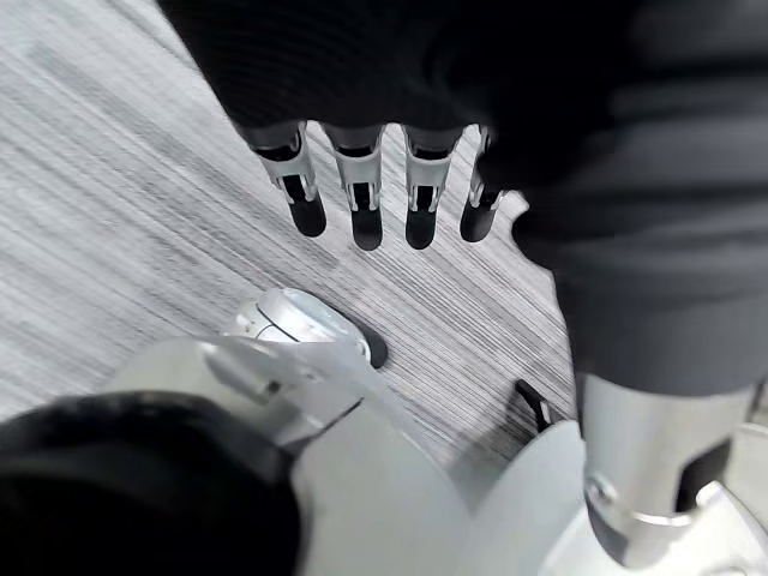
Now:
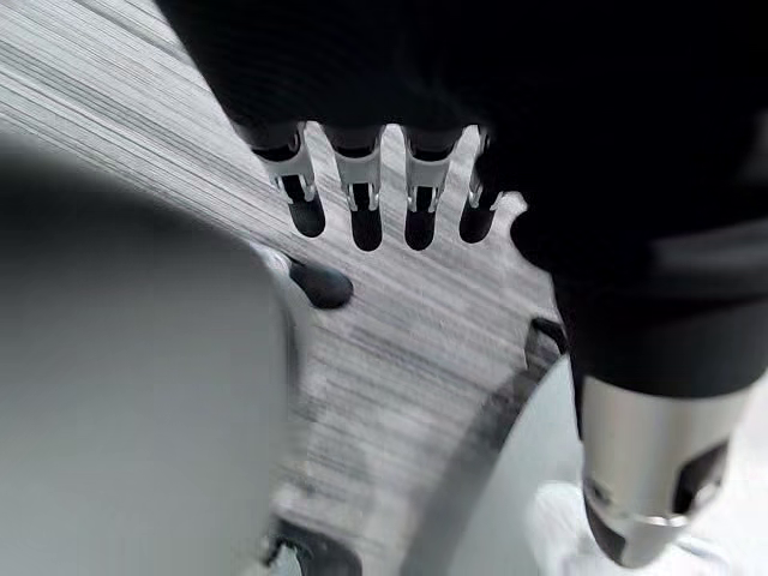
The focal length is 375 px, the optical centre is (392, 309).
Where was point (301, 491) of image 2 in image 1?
hidden
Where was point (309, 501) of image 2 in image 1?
hidden
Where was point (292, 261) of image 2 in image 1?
hidden
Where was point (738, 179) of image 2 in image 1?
on the gripper
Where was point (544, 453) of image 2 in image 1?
[519, 520]
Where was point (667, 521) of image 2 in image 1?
on the gripper
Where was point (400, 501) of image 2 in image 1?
hidden
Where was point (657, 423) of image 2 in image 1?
on the gripper
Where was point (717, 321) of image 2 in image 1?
on the gripper
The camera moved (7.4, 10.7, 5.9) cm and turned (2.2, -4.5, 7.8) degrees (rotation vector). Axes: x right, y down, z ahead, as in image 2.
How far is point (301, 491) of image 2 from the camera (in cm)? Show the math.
In image 1: hidden, so can't triangulate
Depth by eye ≈ 53.4 cm
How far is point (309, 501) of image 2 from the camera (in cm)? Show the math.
In image 1: hidden, so can't triangulate
Depth by eye ≈ 53.5 cm
